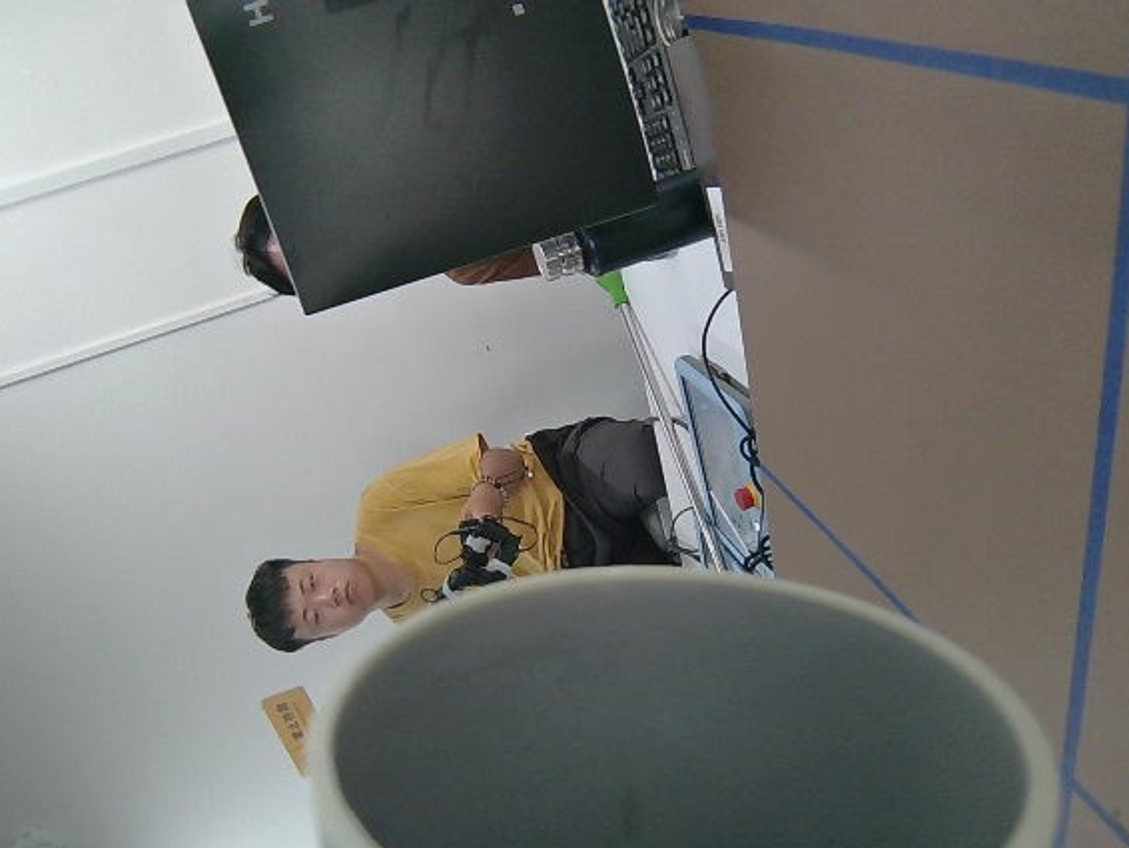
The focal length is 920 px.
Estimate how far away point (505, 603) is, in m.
0.139
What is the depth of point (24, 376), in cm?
257.1
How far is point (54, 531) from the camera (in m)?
2.768
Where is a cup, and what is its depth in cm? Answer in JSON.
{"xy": [593, 763], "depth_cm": 14.6}
